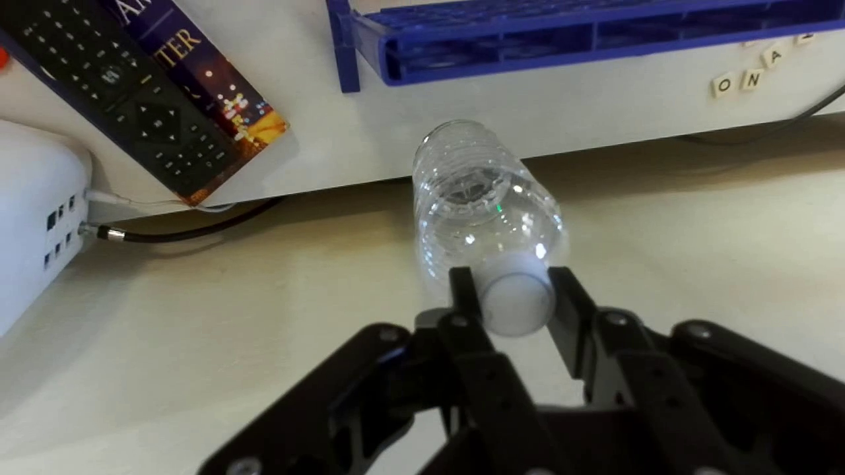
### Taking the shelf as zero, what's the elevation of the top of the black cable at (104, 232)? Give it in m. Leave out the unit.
0.046

